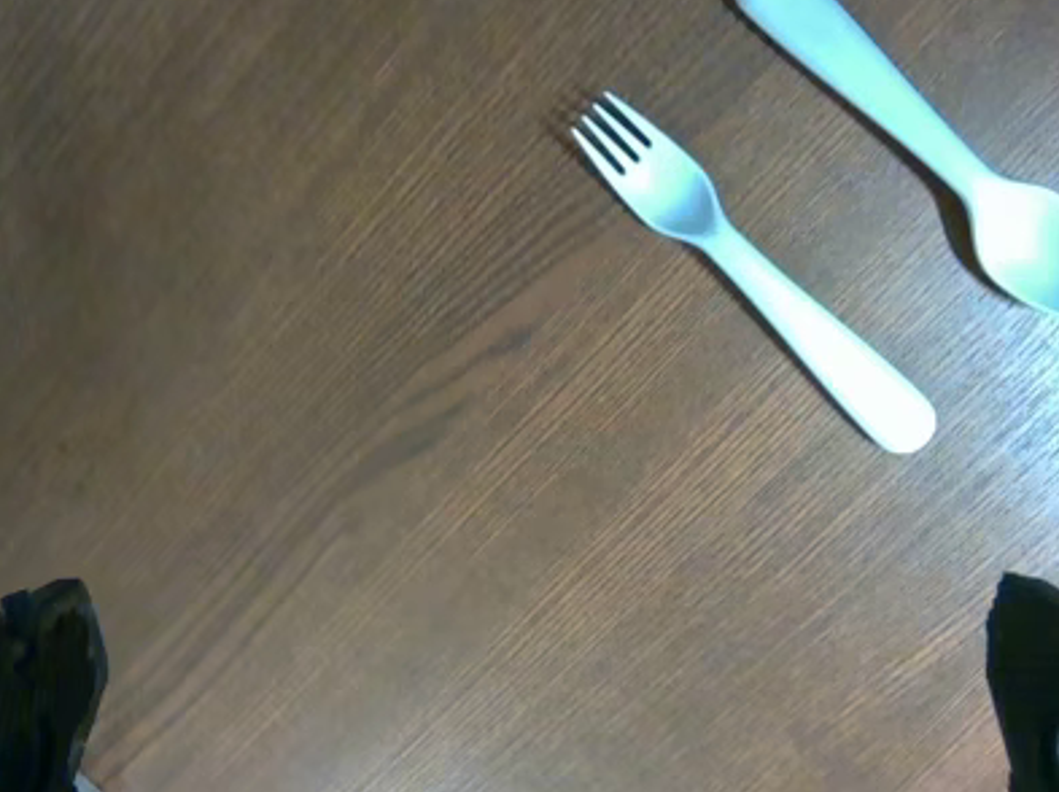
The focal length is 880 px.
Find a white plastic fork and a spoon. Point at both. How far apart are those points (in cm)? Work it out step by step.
White plastic fork: pixel (642, 162), depth ~ 29.1 cm
Spoon: pixel (1044, 254), depth ~ 28.4 cm
Offset across the image ~ 13.4 cm
Depth offset = 29.1 - 28.4 = 0.7 cm
Total distance = sqrt(offset across the image**2 + depth offset**2) = sqrt(13.4**2 + 0.7**2) = 13.4 cm
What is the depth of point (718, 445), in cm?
30.9
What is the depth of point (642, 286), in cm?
30.2
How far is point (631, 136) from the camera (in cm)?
29.0
